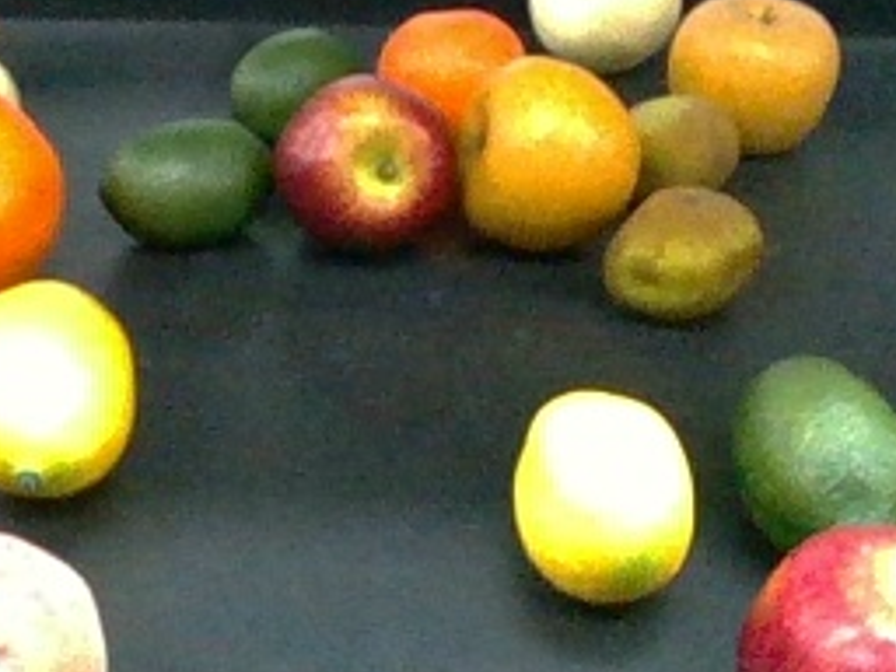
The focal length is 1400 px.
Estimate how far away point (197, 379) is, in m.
0.57
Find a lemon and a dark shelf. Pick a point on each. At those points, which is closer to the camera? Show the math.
Lemon: pixel (603, 495), depth ≈ 42.4 cm
Dark shelf: pixel (288, 414), depth ≈ 54.7 cm
Depths: 42.4 < 54.7
Closer to the camera: lemon
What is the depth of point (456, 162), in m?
0.66
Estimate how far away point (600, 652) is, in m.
0.43
